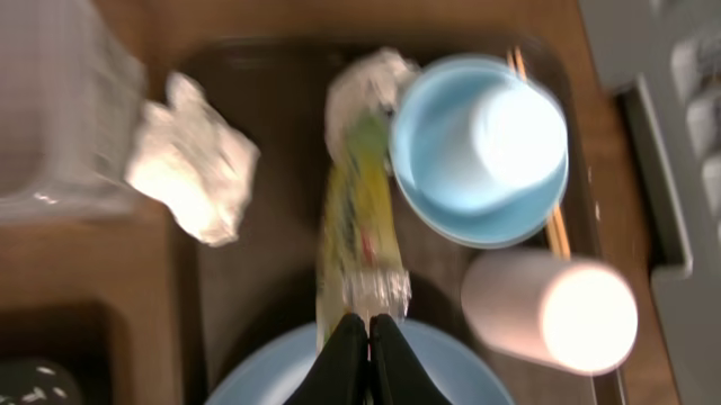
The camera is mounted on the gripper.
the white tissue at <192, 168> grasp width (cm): 8.0
